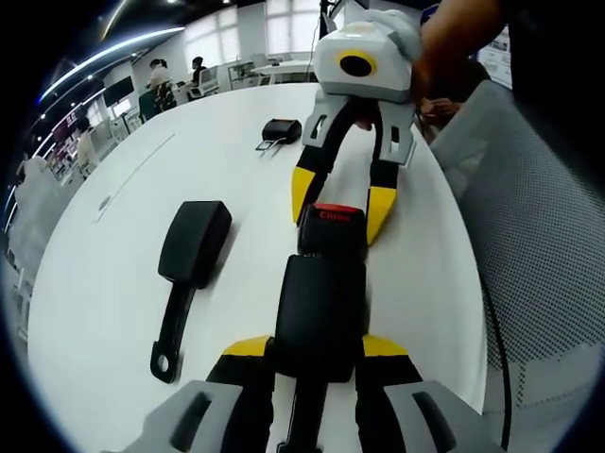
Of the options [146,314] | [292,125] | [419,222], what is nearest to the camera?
[146,314]

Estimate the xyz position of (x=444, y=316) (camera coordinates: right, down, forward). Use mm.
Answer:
(107, 60, 127)

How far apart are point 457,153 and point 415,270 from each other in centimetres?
21.8

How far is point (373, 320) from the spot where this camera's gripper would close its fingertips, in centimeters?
4.3

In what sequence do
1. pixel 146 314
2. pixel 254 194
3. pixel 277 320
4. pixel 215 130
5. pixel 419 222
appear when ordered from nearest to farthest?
pixel 277 320
pixel 146 314
pixel 419 222
pixel 254 194
pixel 215 130

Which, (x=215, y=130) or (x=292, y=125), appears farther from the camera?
(x=215, y=130)

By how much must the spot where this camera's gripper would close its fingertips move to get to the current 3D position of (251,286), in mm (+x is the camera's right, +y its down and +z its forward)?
(-49, -24, 31)

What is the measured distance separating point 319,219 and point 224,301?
97 mm

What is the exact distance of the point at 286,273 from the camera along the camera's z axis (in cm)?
11.7

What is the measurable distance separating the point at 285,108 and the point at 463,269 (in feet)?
1.478

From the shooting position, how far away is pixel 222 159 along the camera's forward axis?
254 millimetres

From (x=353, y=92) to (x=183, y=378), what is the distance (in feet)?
0.893

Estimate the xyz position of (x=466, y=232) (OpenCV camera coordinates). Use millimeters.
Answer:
(171, -10, 173)

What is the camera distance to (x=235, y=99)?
0.487m

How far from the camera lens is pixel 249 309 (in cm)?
13.7

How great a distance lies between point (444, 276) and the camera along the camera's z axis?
147 mm

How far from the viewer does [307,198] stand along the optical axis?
0.172 metres

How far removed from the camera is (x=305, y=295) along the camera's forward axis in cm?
10.7

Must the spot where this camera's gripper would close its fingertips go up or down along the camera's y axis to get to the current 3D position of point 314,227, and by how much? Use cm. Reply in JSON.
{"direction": "up", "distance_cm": 6.9}

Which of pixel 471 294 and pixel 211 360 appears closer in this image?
pixel 211 360

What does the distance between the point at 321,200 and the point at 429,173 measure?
6.53 inches

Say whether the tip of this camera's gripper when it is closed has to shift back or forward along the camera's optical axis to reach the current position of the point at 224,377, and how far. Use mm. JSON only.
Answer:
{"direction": "back", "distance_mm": 53}

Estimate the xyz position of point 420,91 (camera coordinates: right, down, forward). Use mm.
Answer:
(102, -142, 128)

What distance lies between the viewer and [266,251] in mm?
164

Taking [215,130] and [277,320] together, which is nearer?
[277,320]

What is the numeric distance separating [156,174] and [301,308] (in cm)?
33.9

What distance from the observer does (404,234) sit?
0.566ft
